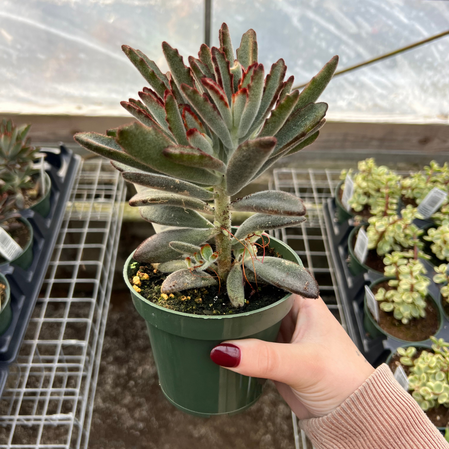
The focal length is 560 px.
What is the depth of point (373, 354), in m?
0.491
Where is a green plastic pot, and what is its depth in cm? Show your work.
Position in the image: (196, 348)
Endpoints: (161, 386), (301, 263)
Size in pixels = sqrt((301 - 161)^2 + (386 - 263)^2) = 186 px
Actual size ≈ 12.6 cm
Depth = focal length * actual size / size in pixels = 560 * 12.6 / 186 = 37.9 cm
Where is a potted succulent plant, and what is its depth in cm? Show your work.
Position in the image: (204, 177)
Endpoints: (204, 414), (223, 26)
Size in pixels = sqrt((223 - 204)^2 + (414 - 26)^2) = 388 px
Actual size ≈ 23.9 cm
Depth = focal length * actual size / size in pixels = 560 * 23.9 / 388 = 34.5 cm
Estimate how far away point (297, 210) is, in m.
0.320
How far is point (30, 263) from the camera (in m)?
0.538
